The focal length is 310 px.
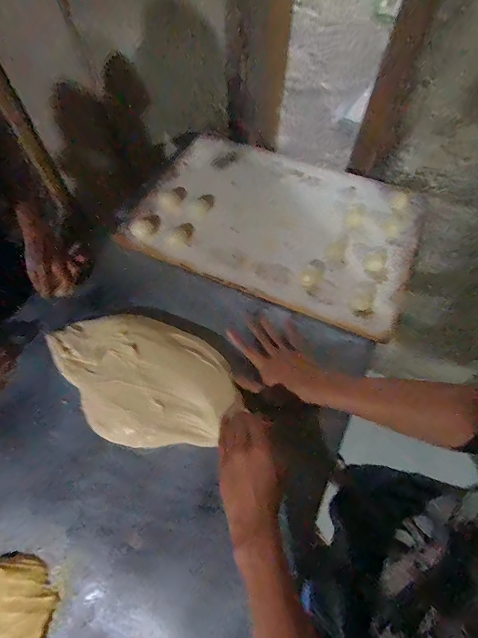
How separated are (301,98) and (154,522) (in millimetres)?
976

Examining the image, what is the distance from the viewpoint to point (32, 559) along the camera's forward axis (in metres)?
0.41

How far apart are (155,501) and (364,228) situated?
0.67 m

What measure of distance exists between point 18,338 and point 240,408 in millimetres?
425

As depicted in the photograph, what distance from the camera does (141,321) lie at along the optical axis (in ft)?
1.86

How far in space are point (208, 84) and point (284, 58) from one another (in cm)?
19.4

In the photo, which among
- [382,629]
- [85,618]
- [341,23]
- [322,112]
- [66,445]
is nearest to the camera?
[382,629]

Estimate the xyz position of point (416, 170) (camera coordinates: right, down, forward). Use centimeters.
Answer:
(40.9, -34.2, 72.1)

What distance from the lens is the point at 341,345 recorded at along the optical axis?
1.861 feet

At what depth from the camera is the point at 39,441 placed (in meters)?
0.49

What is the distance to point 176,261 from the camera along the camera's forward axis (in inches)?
25.89

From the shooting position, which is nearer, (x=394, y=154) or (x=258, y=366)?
(x=258, y=366)

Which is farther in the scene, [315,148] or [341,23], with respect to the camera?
[315,148]

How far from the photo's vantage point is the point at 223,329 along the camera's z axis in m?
0.58

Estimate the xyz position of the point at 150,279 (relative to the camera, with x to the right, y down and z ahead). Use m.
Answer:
(-0.188, -0.083, 0.659)

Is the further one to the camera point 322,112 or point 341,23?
point 322,112

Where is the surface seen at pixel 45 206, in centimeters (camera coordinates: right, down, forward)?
(-36.8, -21.4, 59.4)

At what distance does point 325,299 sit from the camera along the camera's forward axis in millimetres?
610

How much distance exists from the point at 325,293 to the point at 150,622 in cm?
55.7

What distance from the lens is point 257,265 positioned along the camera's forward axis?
64.8 cm

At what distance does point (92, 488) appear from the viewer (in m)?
0.46

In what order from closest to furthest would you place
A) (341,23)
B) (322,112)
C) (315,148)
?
(341,23) < (322,112) < (315,148)

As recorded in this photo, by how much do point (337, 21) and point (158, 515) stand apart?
931mm
